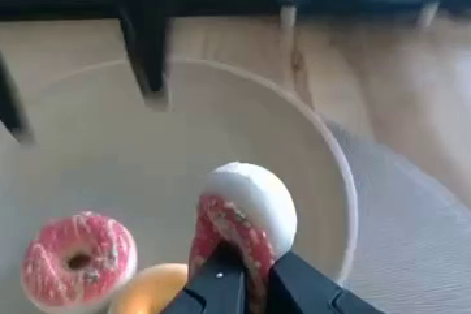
Q1. The pink mini donut @ (x=81, y=257): how wide?
A1. 1.9 inches

Q2. Depth-wise, which is further back, the plate or the pink mini donut @ (x=81, y=257)?
A2. the plate

